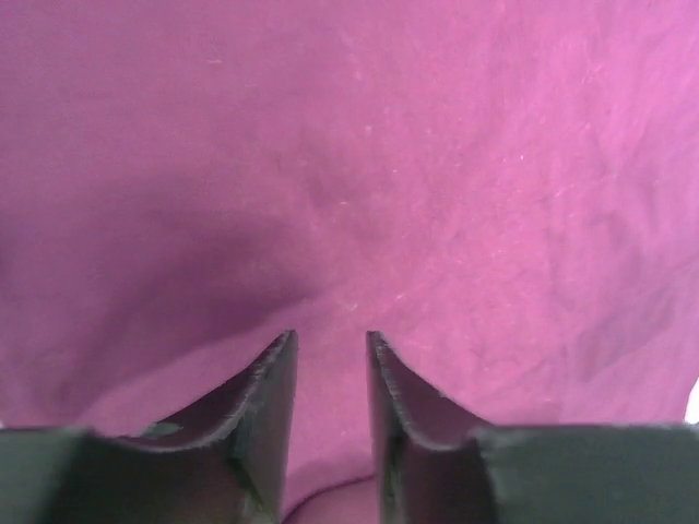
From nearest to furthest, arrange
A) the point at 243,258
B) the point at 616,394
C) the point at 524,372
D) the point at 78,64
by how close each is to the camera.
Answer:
the point at 78,64 → the point at 243,258 → the point at 524,372 → the point at 616,394

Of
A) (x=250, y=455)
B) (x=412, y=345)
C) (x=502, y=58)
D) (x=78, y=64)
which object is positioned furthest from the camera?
(x=412, y=345)

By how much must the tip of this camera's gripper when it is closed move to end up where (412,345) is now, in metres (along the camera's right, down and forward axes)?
(0.035, 0.014, 0.059)

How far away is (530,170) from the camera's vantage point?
0.676 ft

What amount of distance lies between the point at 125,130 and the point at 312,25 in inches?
2.46

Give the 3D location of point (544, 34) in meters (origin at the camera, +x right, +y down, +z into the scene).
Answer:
(0.079, -0.098, 0.178)

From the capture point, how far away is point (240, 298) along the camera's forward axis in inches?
5.84

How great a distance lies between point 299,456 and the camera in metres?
0.194

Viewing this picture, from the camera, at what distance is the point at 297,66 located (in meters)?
0.129

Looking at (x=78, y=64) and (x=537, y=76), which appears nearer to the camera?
(x=78, y=64)

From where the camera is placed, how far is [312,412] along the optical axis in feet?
0.615

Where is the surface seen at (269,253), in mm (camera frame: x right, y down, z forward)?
(-30, -4, 148)

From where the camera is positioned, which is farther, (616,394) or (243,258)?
(616,394)

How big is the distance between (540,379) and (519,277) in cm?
10.1

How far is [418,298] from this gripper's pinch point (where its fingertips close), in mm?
62

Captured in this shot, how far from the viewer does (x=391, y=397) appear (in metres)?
0.088

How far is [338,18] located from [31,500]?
138 millimetres

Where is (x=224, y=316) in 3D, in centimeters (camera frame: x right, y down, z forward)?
(-4.6, 1.8, 14.8)

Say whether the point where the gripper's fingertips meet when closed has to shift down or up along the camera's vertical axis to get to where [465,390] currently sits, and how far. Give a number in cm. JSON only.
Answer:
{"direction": "down", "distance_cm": 4.9}

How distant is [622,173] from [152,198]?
25.7cm

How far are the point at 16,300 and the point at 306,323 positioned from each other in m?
0.091

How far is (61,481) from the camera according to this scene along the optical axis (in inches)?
1.23

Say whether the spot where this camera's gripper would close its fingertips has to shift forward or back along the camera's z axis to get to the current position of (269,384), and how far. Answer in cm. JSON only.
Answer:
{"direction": "back", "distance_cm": 5.1}

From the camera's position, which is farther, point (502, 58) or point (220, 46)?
point (502, 58)

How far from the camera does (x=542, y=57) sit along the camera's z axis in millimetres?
182

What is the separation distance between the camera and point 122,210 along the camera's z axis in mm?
118

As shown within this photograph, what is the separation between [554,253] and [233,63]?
0.201 meters
